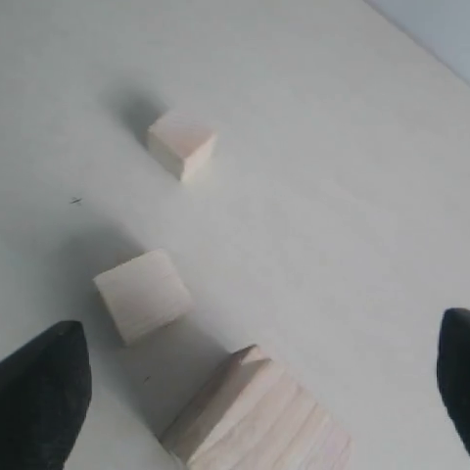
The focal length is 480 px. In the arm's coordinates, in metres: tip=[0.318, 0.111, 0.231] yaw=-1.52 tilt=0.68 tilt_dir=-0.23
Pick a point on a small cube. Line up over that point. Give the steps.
Small cube: at (144, 293)
Where the gripper would land: (173, 357)
Offset right in the image ~ -0.026 m
Offset up in the image ~ 0.040 m
Image right, in the arm's axes = (cos(yaw), sin(yaw)) = (cos(-1.52), sin(-1.52)) = (0.051, -0.999)
Image up, in the arm's axes = (-sin(yaw), cos(yaw)) = (0.999, 0.051)
Move = offset right * image right + offset up * image up = -0.026 * (0.051, -0.999) + 0.040 * (0.999, 0.051) = (0.039, 0.028) m
New position = tip + move = (0.318, 0.111) + (0.039, 0.028) = (0.357, 0.139) m
Distance to move = sqrt(0.039**2 + 0.028**2) = 0.048 m
Lined up before the move (within 0.02 m)? 0.048 >= 0.02, so no
